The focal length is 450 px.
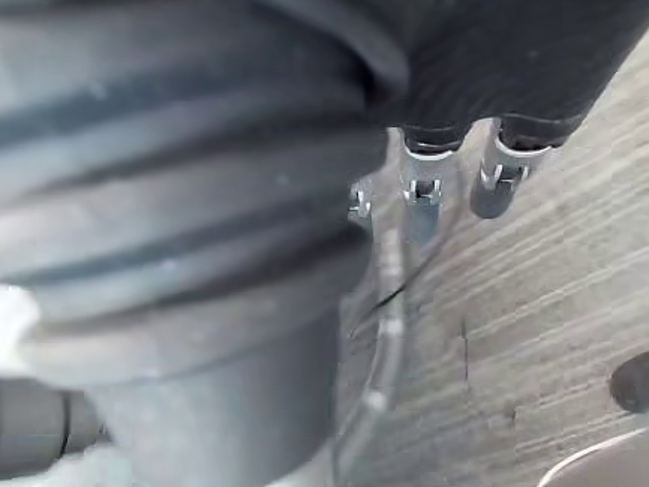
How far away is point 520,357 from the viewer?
57.2 centimetres

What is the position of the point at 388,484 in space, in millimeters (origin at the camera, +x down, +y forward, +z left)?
(349, 626, -93)

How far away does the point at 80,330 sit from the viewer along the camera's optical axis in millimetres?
60

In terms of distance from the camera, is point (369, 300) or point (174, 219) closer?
point (174, 219)

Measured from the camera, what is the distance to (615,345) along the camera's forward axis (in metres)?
0.518

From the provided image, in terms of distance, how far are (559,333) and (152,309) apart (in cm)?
59.3

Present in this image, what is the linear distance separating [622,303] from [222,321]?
1.940ft

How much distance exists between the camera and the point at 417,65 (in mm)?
88

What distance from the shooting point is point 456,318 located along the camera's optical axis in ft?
2.077

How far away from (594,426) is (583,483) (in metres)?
0.476

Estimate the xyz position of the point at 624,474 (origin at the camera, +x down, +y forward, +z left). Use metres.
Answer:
(0.060, 0.114, -0.078)

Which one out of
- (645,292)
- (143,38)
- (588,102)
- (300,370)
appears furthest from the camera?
(645,292)

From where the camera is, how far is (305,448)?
76mm

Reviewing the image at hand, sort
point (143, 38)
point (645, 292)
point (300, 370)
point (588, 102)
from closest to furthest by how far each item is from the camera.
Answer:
point (143, 38) → point (300, 370) → point (588, 102) → point (645, 292)

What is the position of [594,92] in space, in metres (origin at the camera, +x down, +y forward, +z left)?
(-0.037, 0.118, -0.067)

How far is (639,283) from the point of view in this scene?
1.712ft

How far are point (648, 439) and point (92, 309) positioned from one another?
0.140 m

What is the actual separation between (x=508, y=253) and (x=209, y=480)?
607 millimetres

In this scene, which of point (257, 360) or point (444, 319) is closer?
point (257, 360)

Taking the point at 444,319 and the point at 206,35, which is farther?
the point at 444,319

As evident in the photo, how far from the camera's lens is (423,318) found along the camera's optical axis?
66.3 cm

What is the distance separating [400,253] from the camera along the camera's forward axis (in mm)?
693

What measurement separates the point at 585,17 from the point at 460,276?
1.915ft
